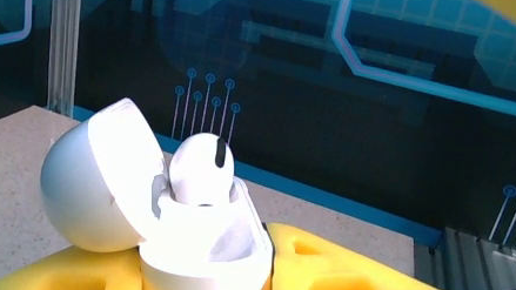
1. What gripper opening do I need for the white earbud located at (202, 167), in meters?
To grasp the white earbud located at (202, 167), the gripper must open about 0.014 meters.
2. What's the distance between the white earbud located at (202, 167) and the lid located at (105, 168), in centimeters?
The estimated distance from the lid located at (105, 168) to the white earbud located at (202, 167) is 2.8 centimeters.
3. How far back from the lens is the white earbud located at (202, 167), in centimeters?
The white earbud located at (202, 167) sits 9.8 centimeters from the camera.
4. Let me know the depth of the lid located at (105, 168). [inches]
Looking through the camera, the lid located at (105, 168) is about 3.0 inches away.
